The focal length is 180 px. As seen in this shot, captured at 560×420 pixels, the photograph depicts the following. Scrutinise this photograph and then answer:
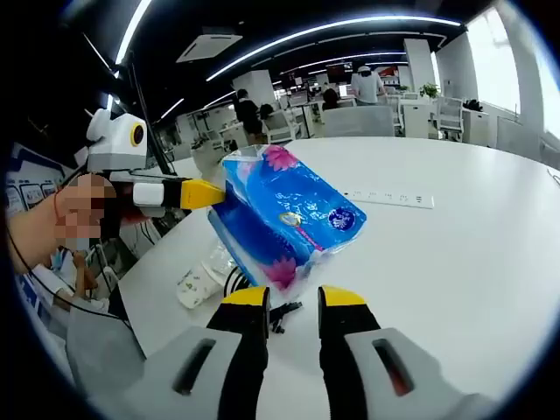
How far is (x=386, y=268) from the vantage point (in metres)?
0.26

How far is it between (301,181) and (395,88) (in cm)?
595.3

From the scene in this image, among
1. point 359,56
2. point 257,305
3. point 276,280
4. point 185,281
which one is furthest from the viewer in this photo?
point 359,56

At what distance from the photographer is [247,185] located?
0.540 ft

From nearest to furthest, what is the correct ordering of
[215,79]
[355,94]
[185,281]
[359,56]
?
[185,281] < [355,94] < [359,56] < [215,79]

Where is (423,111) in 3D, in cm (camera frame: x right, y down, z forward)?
(206.6, -142.5, 202.7)

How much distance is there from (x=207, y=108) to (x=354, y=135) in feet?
17.45

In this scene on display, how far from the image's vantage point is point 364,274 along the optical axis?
26.9 centimetres

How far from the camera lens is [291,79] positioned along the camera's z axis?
2935 millimetres

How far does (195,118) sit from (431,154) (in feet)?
19.18

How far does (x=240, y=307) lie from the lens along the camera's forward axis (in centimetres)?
7.4

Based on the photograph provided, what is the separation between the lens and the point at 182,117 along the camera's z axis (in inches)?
175.30

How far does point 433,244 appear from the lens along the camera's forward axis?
26.1cm

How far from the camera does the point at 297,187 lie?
0.537 ft

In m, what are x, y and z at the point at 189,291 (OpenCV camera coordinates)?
(-0.172, 0.152, 0.258)

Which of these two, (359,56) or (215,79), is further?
(215,79)

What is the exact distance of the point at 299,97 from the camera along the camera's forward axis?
10.409ft

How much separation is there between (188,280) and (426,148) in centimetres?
92.2

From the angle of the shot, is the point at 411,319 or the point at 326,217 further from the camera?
the point at 411,319

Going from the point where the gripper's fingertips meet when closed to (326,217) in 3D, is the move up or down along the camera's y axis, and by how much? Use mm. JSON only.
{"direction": "up", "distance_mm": 45}

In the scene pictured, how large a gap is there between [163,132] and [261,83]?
10.835ft

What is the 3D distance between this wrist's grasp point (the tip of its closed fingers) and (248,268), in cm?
5.0

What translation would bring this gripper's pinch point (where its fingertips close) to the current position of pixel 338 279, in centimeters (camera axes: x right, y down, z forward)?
(6.8, 6.8, 14.8)

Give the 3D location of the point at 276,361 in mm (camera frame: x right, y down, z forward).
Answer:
(-18, 213, 180)

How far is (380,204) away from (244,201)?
0.36 metres

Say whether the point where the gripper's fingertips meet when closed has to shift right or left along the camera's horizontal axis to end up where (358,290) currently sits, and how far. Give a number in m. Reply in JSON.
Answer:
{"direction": "right", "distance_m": 0.095}
